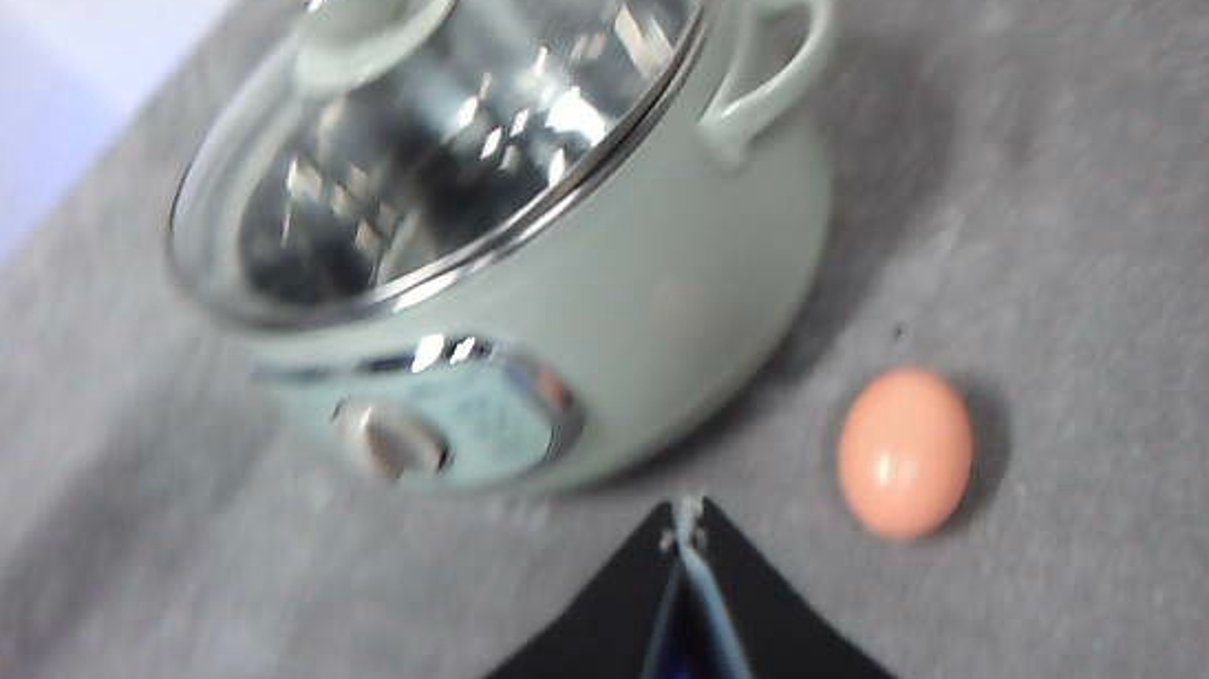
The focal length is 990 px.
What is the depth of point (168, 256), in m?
0.381
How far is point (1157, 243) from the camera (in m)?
0.363
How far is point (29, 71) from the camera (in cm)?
107.0
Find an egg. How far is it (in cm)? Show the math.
Location: (910, 450)
Edges: (906, 367), (906, 539)
Apparent span = 539 - 367 = 172 px
Actual span ≈ 5.7 cm
Depth = focal length · actual span / apparent span = 990 · 5.7 / 172 = 32.8 cm
